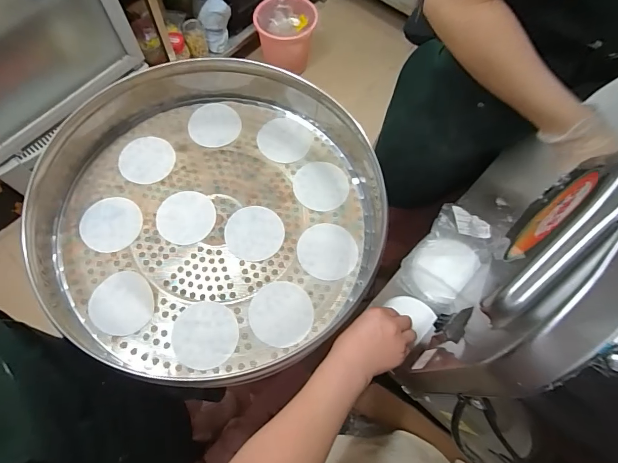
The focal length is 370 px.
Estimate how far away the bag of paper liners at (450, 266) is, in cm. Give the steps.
Edge pixels: (484, 221), (427, 304)
Actual size ≈ 15.7 cm
Size in pixels = √((484 - 427)² + (304 - 221)²) = 101 px
Distance from the camera = focal length × actual size / size in pixels = 370 × 15.7 / 101 = 57.5 cm
